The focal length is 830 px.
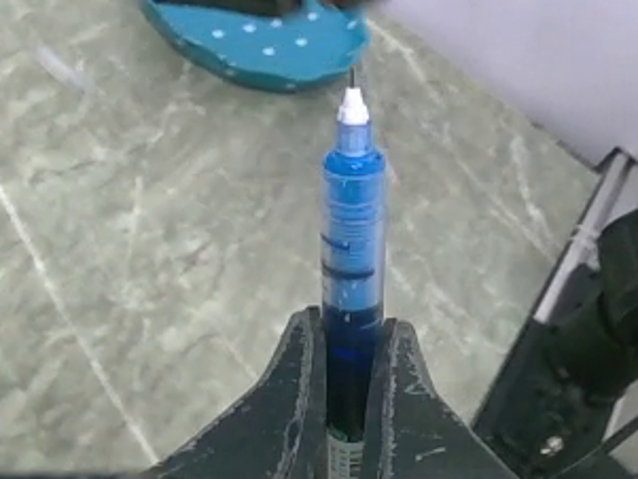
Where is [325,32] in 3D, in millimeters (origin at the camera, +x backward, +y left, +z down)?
(-702, -6, -174)

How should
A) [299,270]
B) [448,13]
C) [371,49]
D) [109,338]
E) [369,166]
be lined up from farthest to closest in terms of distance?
[448,13] → [371,49] → [299,270] → [109,338] → [369,166]

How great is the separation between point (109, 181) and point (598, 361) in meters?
0.337

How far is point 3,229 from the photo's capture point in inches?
19.05

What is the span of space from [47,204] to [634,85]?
0.531m

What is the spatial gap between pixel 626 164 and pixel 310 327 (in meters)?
0.719

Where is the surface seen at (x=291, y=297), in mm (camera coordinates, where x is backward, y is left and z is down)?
(-531, 16, 37)

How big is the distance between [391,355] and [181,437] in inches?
13.70

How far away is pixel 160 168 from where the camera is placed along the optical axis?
1.823 ft

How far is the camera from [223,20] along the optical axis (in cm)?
66.0

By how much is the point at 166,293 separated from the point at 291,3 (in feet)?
0.723

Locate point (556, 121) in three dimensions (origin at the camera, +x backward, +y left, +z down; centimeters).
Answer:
(-81.0, -23.7, -11.8)

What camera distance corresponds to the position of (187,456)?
8.7 centimetres

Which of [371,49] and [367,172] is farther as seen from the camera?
[371,49]

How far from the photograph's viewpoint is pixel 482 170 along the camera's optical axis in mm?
689

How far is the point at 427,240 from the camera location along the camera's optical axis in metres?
0.611

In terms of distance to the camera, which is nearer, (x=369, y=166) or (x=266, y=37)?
(x=369, y=166)

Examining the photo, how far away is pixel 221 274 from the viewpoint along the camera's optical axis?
522mm

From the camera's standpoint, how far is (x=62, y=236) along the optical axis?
49.6 centimetres

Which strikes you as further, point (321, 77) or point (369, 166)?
point (321, 77)

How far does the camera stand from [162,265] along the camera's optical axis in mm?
509

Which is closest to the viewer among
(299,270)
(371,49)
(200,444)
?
(200,444)

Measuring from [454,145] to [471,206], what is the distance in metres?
0.068
